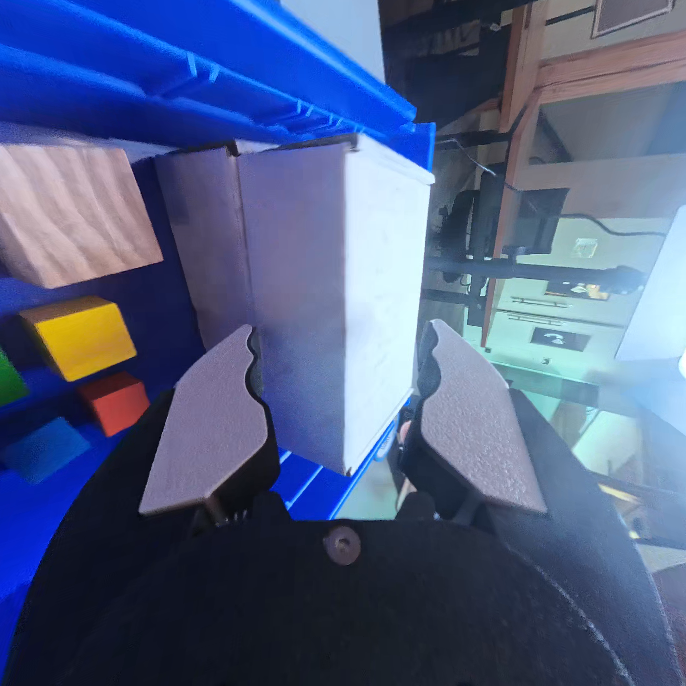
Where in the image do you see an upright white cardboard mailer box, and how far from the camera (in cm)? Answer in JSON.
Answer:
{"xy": [334, 297], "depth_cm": 12.1}

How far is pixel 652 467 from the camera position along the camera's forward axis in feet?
14.145

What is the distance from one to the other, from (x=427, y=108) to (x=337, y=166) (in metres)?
1.795

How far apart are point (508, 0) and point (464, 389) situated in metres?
1.147

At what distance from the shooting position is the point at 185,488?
0.203ft

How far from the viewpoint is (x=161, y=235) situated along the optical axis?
0.495 ft

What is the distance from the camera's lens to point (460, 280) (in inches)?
97.85

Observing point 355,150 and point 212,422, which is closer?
point 212,422

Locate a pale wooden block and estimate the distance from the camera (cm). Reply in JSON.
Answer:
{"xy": [70, 211], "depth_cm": 9.3}

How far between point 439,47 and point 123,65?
1.756 metres

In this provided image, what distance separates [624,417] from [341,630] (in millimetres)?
6708

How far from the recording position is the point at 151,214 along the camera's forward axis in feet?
0.476

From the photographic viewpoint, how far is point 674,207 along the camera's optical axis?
120.73 inches

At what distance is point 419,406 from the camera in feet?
0.276

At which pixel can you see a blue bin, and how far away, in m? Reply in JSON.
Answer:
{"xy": [222, 66], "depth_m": 0.086}

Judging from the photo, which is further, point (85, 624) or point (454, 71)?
point (454, 71)

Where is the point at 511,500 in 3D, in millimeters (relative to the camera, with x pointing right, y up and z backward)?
(35, -33, -60)

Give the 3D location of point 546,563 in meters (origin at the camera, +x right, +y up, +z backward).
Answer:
(0.036, -0.039, -0.051)

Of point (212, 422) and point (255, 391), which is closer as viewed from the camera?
point (212, 422)

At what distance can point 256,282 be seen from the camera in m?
0.138
